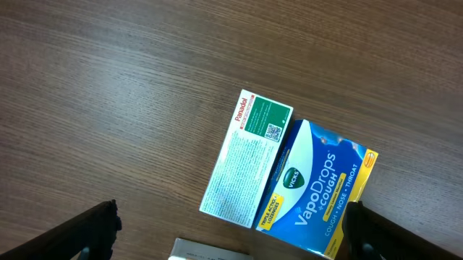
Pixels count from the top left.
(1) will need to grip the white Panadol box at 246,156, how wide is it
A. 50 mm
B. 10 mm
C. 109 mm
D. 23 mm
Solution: A
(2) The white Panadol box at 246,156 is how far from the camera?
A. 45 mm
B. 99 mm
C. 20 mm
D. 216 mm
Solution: D
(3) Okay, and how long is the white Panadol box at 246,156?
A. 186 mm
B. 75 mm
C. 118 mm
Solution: C
